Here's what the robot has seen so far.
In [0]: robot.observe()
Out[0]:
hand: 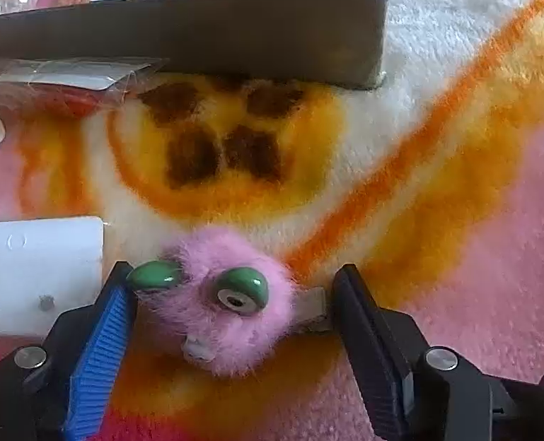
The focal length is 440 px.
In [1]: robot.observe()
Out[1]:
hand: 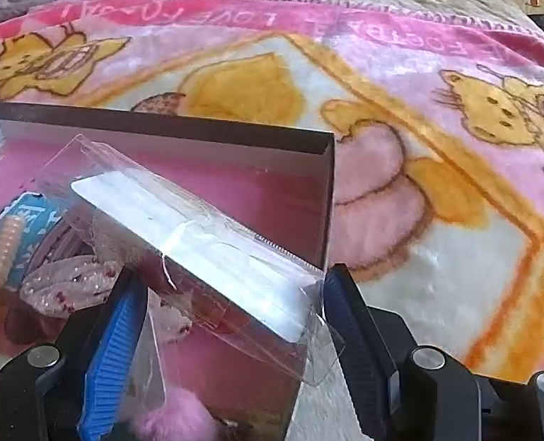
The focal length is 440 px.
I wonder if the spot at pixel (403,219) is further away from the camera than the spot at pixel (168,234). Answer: Yep
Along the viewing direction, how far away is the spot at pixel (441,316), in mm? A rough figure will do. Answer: 223
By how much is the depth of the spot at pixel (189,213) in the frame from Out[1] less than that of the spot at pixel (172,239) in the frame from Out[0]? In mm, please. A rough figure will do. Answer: 25
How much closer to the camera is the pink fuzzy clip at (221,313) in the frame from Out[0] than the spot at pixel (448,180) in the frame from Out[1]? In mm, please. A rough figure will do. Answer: 202
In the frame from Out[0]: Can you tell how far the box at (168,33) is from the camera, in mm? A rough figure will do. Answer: 159
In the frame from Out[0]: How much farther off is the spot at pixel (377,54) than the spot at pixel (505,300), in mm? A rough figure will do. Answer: 39
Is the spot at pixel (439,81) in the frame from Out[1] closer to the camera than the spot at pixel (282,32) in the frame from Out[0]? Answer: Nope
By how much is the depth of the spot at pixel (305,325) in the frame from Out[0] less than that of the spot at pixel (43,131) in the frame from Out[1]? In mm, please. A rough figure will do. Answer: 215
